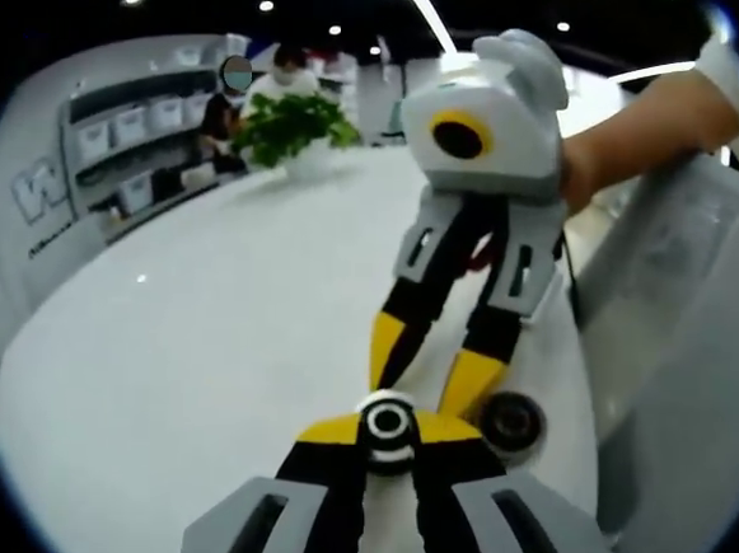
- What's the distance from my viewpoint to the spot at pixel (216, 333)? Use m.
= 0.216
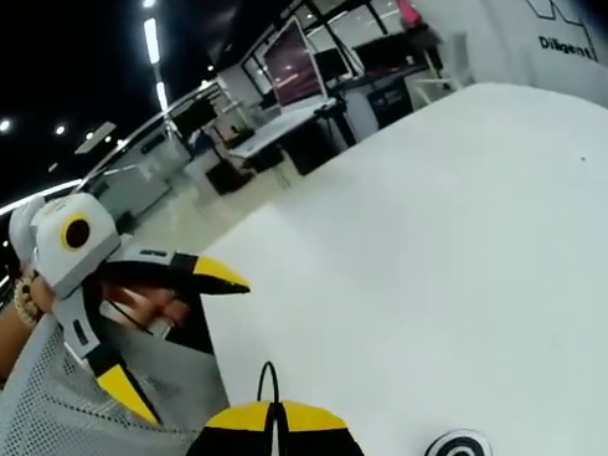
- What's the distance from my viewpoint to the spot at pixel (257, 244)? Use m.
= 0.408
